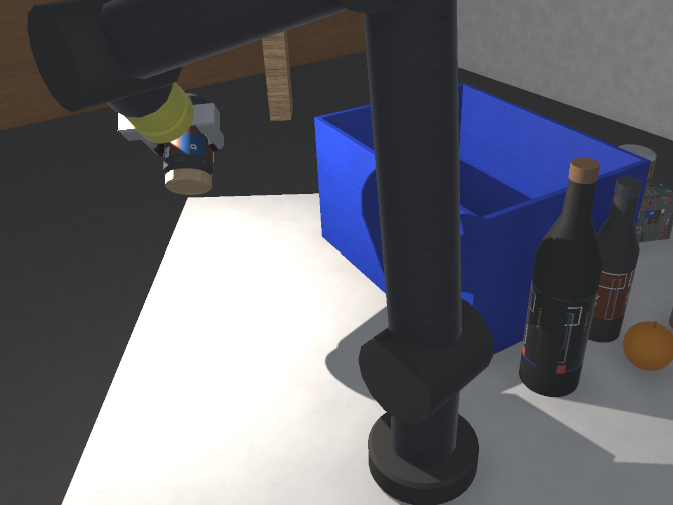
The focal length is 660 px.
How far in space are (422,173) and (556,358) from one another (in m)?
0.37

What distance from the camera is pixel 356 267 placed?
1078 millimetres

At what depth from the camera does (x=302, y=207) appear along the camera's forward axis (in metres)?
1.26

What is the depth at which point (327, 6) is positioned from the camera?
500 millimetres

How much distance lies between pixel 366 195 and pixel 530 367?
1.121 ft

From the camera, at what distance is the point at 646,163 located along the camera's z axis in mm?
865

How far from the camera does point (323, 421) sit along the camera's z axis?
799mm

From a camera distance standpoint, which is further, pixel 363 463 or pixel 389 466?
pixel 363 463

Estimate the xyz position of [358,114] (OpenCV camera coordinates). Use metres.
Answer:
(0.035, -0.224, 1.075)

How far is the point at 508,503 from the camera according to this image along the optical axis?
2.254ft

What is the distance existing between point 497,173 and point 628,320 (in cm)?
34.8

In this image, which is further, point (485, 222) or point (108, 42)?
point (485, 222)

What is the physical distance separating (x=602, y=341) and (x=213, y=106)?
1.958ft

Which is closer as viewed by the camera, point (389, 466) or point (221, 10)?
point (221, 10)

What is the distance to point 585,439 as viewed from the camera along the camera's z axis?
0.75 m

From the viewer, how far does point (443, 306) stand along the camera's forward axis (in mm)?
589

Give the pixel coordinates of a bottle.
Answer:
[563,291]

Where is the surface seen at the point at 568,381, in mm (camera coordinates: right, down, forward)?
(286, 159, 800)
